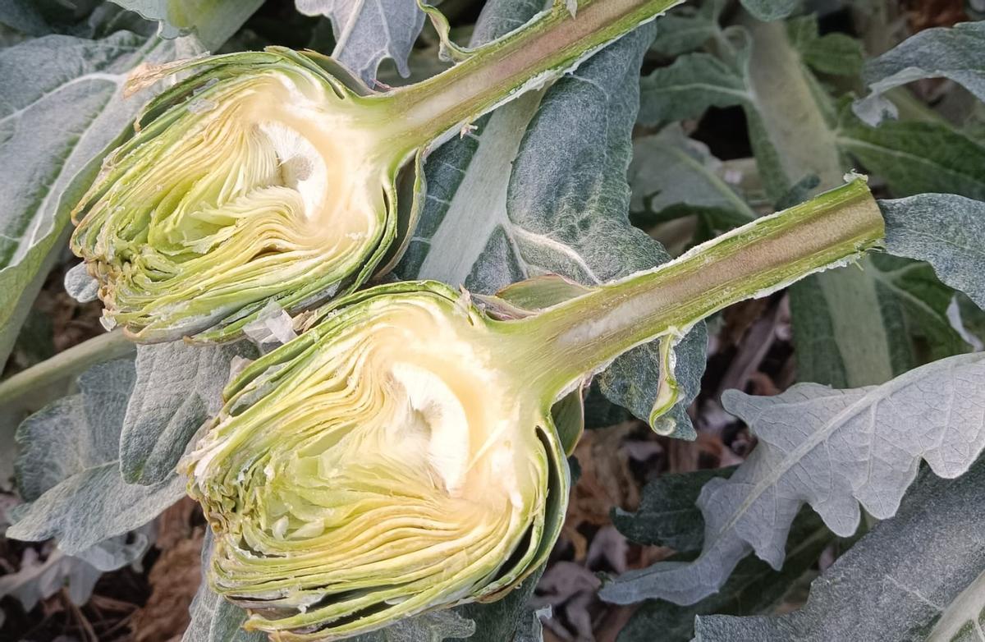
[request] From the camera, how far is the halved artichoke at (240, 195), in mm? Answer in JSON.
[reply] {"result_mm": 389}
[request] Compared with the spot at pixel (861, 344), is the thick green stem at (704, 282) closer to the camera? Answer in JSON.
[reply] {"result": true}
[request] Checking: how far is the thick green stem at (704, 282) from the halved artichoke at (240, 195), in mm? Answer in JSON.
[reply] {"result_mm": 132}
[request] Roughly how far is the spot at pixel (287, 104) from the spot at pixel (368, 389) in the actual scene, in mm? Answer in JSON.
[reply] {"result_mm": 83}
